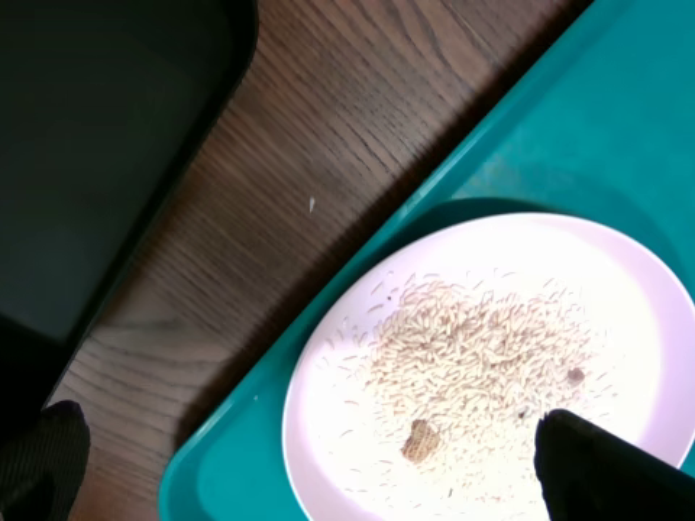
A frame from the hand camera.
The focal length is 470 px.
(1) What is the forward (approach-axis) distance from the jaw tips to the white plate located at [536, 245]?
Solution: 0.106 metres
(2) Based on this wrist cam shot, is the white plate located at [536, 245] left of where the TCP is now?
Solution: No
